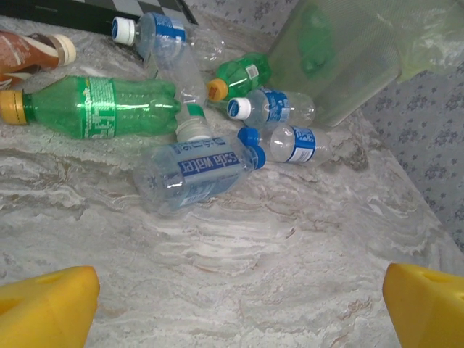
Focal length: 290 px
the blue-labelled bottle @ [196, 170] offset left or right	left: 0.040 m
